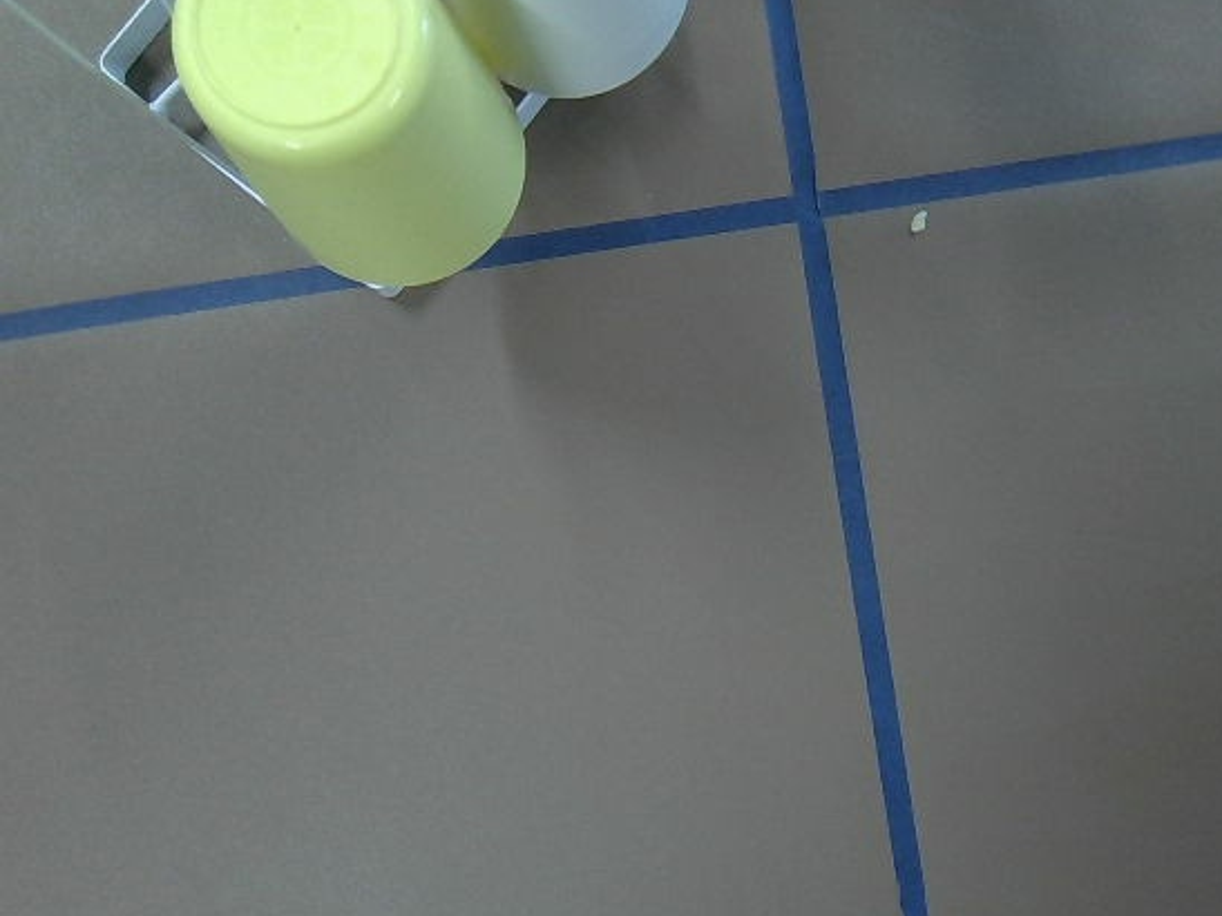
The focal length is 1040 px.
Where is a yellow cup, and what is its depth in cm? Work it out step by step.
Position in the image: (349, 101)
Edges: (250, 182), (457, 32)
Span in the image = √((457 - 250)² + (182 - 32)²) = 256 px
Real span ≈ 6.0 cm
Distance from the camera = focal length × real span / span in the image = 1040 × 6.0 / 256 = 24.4 cm
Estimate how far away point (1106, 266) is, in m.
0.38
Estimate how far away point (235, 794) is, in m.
0.38
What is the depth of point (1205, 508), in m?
0.38
